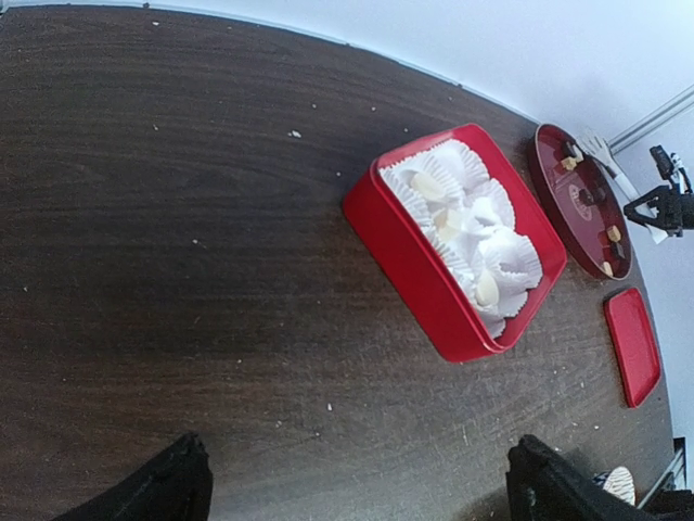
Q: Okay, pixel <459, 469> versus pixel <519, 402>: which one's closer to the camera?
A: pixel <459, 469>
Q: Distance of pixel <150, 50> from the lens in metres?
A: 0.277 m
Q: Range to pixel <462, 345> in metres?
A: 0.280 m
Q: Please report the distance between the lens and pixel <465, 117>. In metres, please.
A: 0.467 m
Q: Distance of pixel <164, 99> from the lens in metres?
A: 0.268 m
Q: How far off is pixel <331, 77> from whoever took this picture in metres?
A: 0.371 m
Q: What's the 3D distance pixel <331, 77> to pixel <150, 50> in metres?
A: 0.199 m
